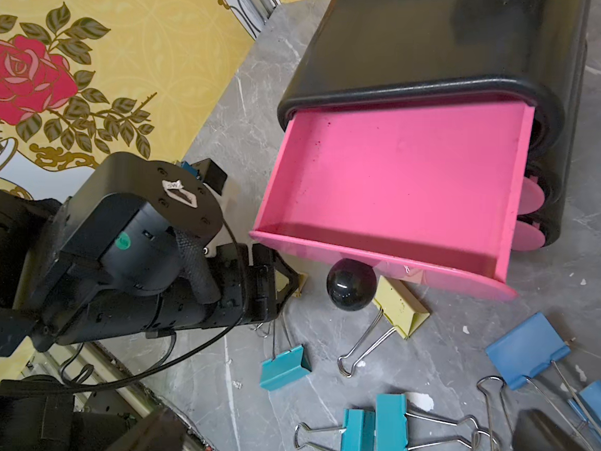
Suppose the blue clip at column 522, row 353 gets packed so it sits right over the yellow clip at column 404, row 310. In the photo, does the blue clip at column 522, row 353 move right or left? left
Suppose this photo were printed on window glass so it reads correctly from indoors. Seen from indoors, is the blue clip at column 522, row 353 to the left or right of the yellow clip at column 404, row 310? right
